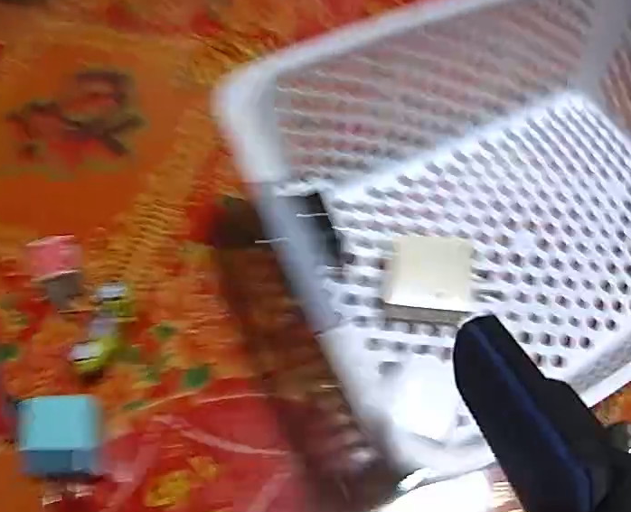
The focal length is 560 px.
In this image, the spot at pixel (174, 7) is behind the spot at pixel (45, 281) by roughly eighteen centimetres.
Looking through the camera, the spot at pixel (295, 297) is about thirty-four centimetres away.
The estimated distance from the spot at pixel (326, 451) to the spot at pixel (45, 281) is nineteen centimetres.
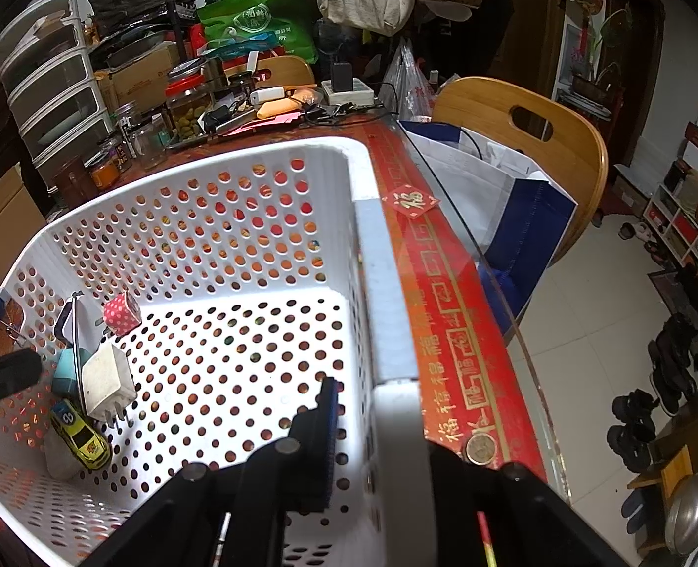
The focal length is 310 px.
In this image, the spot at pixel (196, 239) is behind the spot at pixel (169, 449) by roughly five centimetres.
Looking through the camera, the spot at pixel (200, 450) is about sixteen centimetres away.
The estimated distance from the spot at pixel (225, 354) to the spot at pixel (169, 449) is eight centimetres.
